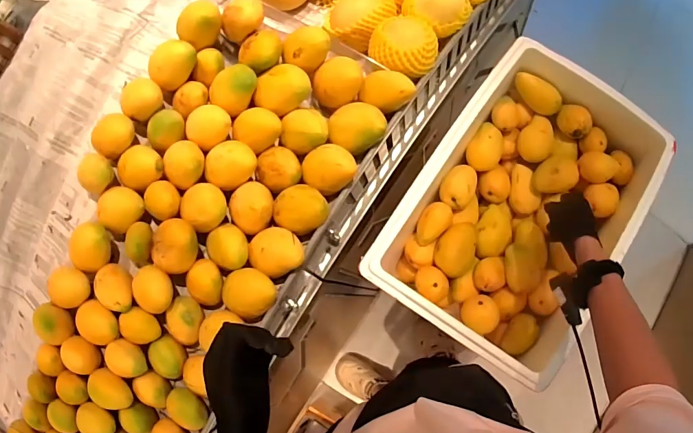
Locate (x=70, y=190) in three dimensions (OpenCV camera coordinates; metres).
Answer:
(-0.490, -0.070, 0.645)

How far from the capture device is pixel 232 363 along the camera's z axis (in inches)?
15.53

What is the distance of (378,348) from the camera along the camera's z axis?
146.9cm

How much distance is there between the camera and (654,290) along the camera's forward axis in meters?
1.434

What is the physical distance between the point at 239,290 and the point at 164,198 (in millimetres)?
178

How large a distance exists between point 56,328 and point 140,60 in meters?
0.460

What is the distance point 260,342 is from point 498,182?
57.1 cm

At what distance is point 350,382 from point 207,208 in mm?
1060

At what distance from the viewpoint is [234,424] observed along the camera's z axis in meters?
0.378

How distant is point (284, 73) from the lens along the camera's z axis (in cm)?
55.7

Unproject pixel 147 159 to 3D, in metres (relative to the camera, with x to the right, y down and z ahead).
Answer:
(-0.284, -0.092, 0.561)

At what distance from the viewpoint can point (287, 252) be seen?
55.6 cm

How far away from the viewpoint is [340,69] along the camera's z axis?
576 mm

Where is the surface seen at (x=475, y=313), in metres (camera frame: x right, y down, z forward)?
(0.227, 0.168, 0.711)

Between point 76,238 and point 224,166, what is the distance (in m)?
0.266

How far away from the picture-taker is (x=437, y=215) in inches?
29.36

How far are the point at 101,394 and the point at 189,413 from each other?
0.549 feet

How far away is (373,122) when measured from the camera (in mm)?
546
